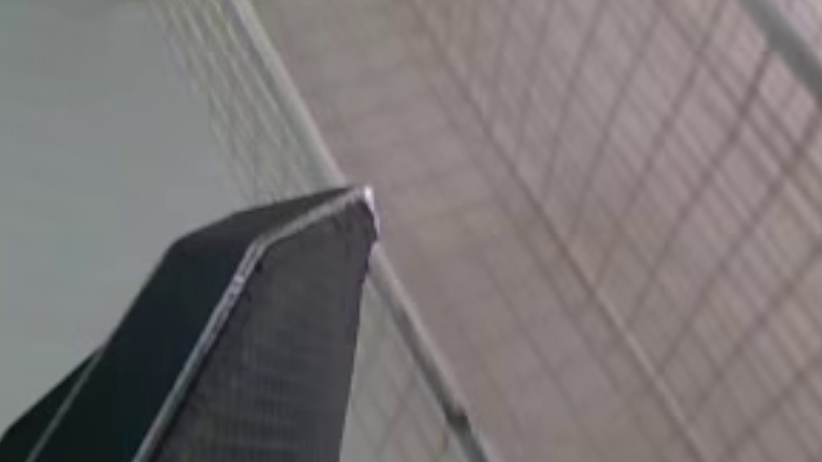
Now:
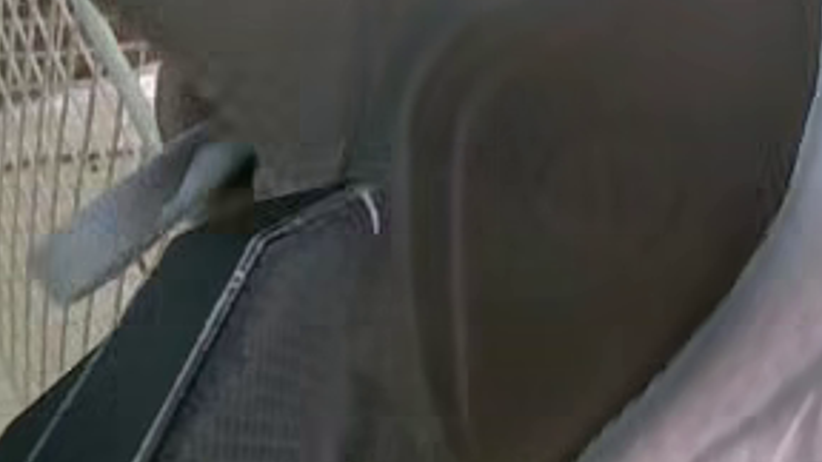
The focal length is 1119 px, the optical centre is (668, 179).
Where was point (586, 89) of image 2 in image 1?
out of view
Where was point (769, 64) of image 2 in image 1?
out of view
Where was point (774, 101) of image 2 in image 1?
out of view
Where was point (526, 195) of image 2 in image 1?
out of view
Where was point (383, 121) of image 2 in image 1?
out of view
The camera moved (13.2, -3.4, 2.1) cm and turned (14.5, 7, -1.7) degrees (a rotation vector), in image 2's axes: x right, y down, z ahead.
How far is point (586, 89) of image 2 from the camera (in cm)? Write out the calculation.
In image 1: out of view, so can't triangulate
Estimated depth ≈ 10.1 cm
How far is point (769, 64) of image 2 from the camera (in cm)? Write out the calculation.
In image 1: out of view, so can't triangulate
Estimated depth ≈ 10.3 cm
